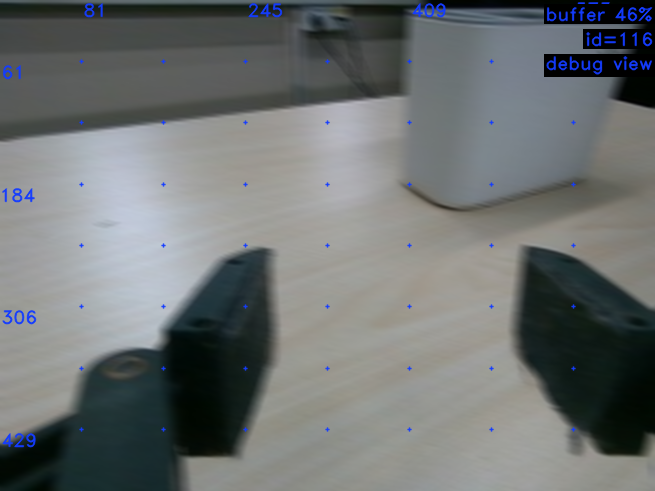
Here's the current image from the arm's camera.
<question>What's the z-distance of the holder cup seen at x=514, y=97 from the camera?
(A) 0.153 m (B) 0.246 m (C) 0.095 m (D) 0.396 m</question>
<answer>B</answer>
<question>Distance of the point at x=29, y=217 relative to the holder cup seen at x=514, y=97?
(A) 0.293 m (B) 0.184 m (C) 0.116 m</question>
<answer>A</answer>
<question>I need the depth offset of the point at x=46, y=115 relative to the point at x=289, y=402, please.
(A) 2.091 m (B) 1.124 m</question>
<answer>B</answer>
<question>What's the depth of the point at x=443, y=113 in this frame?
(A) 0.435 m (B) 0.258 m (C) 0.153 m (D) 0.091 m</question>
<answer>B</answer>
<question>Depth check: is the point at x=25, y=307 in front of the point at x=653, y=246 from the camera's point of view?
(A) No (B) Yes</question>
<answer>B</answer>
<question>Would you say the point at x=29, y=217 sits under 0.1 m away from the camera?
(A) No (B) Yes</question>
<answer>A</answer>
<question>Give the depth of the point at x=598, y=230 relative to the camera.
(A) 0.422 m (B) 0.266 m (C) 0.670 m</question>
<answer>B</answer>
